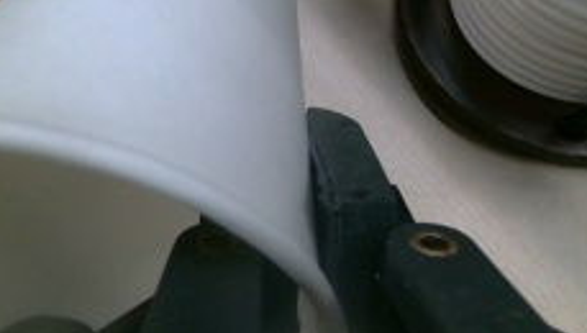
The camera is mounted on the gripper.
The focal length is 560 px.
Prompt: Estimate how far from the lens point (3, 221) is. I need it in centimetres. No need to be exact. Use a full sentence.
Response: Point (3, 221) has a depth from the camera of 9 centimetres.

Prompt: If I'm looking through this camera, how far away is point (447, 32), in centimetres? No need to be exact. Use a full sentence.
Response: Seen from the camera, point (447, 32) lies at a depth of 17 centimetres.

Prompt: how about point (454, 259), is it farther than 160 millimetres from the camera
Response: no

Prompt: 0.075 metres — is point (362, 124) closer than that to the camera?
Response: no

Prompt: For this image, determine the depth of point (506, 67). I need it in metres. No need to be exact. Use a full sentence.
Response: Seen from the camera, point (506, 67) lies at a depth of 0.16 metres.

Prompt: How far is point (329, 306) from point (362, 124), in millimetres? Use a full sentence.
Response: The real-world distance between point (329, 306) and point (362, 124) is approximately 112 millimetres.

